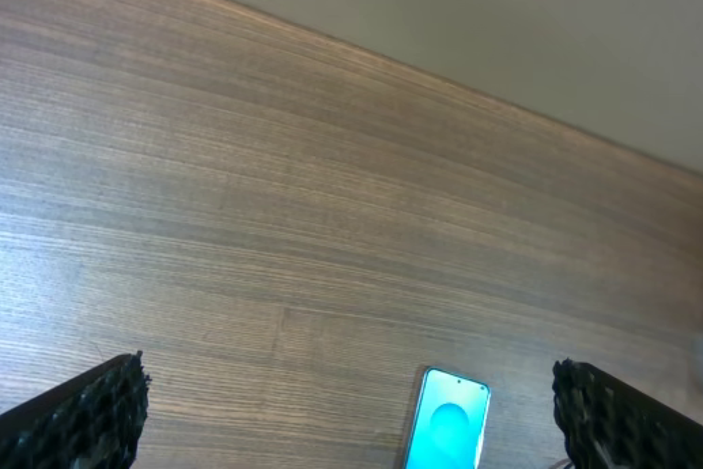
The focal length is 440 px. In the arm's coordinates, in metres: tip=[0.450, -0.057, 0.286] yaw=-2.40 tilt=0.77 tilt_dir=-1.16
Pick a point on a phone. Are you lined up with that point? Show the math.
Phone: at (448, 422)
Spot straight below the gripper: (248, 352)
Error right in the image ≈ 0.183 m
Error up in the image ≈ -0.061 m
Image right, in the arm's axes = (cos(yaw), sin(yaw)) = (cos(-2.40), sin(-2.40)) = (-0.737, -0.675)
Image up, in the arm's axes = (-sin(yaw), cos(yaw)) = (0.675, -0.737)
Move = error right × image right + error up × image up = 0.183 × (-0.737, -0.675) + (-0.061) × (0.675, -0.737) = (-0.176, -0.079) m
New position = tip + move = (0.450, -0.057) + (-0.176, -0.079) = (0.274, -0.136) m
Distance to move = √((-0.176)² + (-0.079)²) = 0.193 m
Lined up (within 0.02 m)? 0.193 ≥ 0.02, so no
